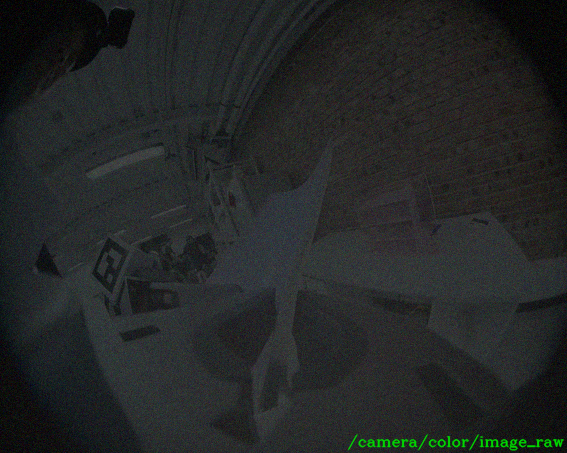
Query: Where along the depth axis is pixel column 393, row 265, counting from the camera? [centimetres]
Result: About 43.2 cm from the camera.
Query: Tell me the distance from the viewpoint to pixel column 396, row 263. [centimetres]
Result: Somewhere near 43.4 cm.
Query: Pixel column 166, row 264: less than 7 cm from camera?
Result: no
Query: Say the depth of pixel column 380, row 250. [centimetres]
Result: About 55.9 cm.
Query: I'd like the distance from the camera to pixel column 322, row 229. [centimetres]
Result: 130.0 cm, roughly.
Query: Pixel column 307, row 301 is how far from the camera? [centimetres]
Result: 8.5 cm or so.
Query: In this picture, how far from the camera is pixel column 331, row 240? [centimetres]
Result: The camera is 105.4 cm from pixel column 331, row 240.
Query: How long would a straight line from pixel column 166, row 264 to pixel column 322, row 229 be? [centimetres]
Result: It's about 128.2 cm.
